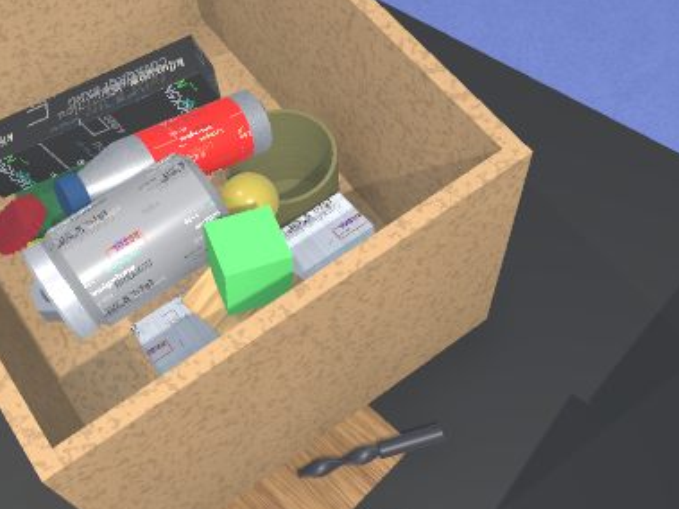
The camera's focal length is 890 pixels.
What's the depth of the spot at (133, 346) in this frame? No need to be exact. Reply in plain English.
The camera sees the spot at (133, 346) at a depth of 673 mm.
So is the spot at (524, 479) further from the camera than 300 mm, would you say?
yep
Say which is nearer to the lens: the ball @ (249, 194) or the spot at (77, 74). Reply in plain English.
The ball @ (249, 194) and the spot at (77, 74) differ in depth, and the closer of them is the ball @ (249, 194).
